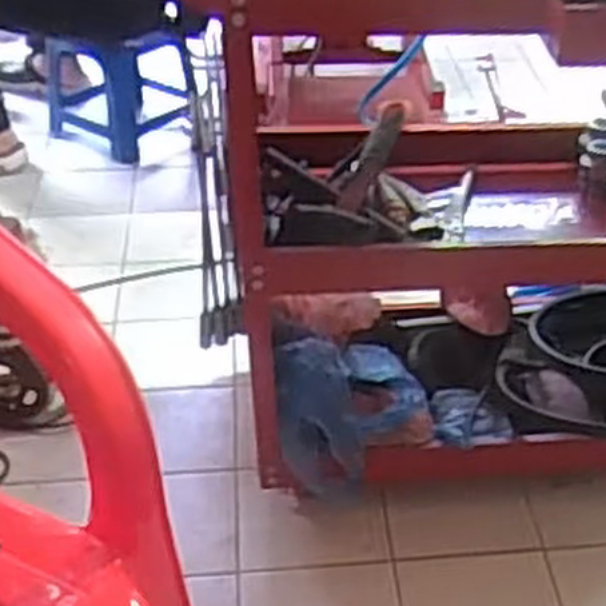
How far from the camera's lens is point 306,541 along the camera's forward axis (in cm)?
134.7

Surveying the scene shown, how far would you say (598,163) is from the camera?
1344 millimetres

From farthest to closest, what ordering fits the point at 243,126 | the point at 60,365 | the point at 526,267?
the point at 526,267 > the point at 243,126 > the point at 60,365

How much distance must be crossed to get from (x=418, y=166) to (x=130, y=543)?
28.25 inches

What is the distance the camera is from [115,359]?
2.570ft

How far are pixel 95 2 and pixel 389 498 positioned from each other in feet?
3.531

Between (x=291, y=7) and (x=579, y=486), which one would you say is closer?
(x=579, y=486)

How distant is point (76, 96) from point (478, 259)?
1.096 m

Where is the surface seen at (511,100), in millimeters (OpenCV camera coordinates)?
(428, -412, 2172)

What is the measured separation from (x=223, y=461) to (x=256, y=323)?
358mm

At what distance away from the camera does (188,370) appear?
65.14 inches

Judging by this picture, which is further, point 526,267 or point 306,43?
point 306,43

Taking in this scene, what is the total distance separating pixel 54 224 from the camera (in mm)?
1942

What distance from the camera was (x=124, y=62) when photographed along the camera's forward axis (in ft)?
6.913

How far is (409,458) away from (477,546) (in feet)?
0.538

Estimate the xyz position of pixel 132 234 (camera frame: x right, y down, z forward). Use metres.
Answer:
(-0.297, -0.118, 1.906)

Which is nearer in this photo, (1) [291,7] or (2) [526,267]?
(2) [526,267]

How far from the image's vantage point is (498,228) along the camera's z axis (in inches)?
50.71

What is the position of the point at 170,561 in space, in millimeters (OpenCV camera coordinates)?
(-106, 205, 834)

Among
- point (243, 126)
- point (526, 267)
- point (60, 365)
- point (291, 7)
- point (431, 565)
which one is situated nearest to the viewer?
point (60, 365)

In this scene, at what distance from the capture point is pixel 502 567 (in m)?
1.282

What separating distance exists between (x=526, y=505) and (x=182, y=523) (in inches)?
17.86

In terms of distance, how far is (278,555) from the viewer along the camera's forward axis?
1.331m
